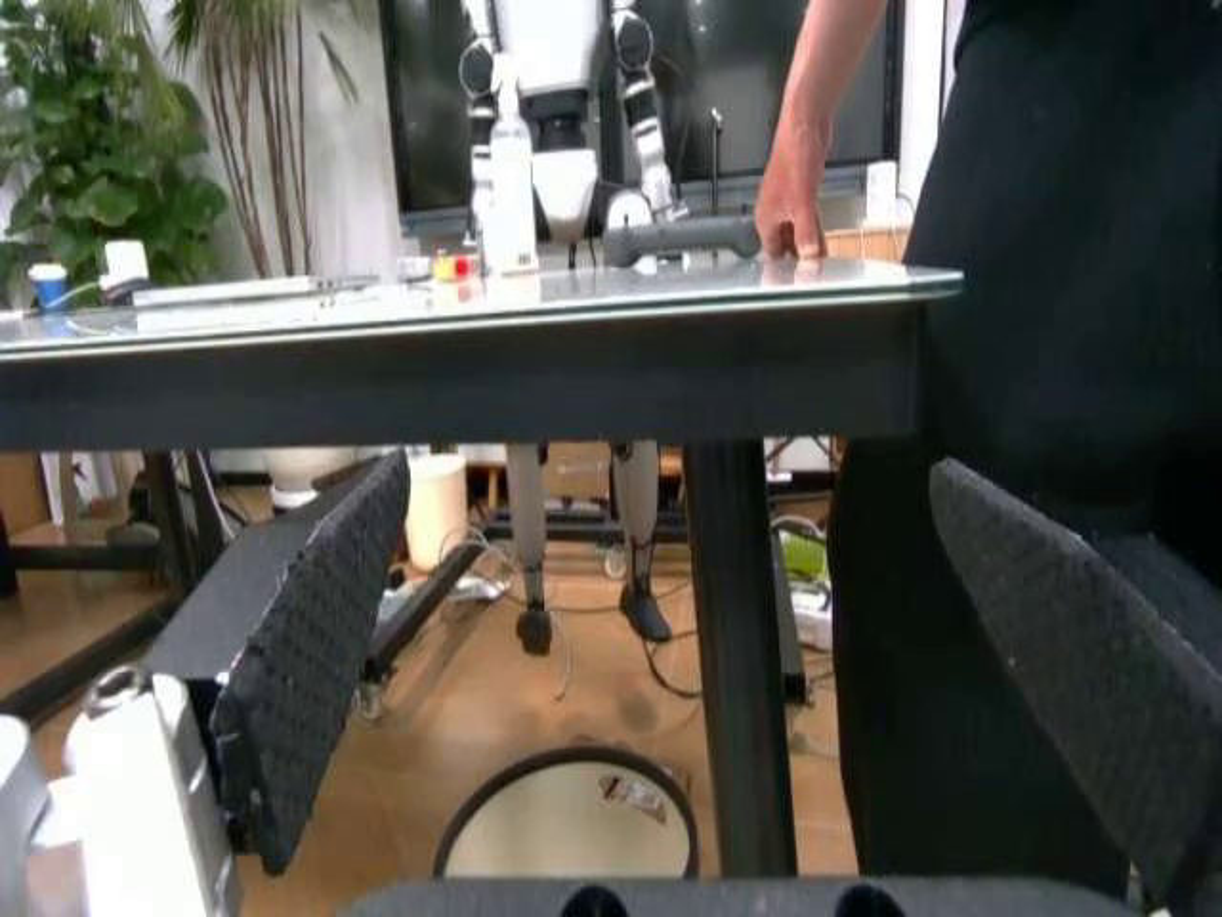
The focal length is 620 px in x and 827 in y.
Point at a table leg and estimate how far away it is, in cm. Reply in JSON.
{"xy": [722, 472], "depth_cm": 30.0}
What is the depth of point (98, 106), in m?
2.411
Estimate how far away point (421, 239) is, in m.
2.654
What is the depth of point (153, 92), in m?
2.404
